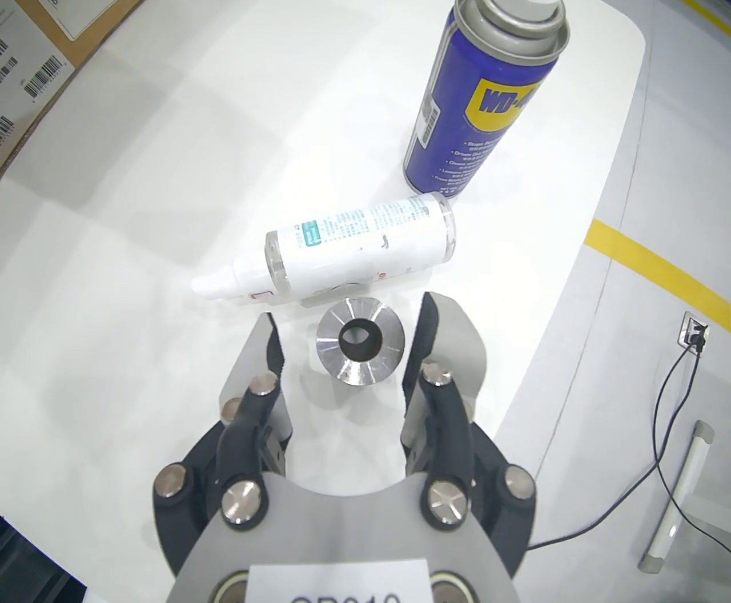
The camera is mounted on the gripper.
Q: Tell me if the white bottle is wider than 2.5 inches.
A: no
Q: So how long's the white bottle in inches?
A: 5.4 inches
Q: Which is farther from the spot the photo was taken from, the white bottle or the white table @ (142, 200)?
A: the white table
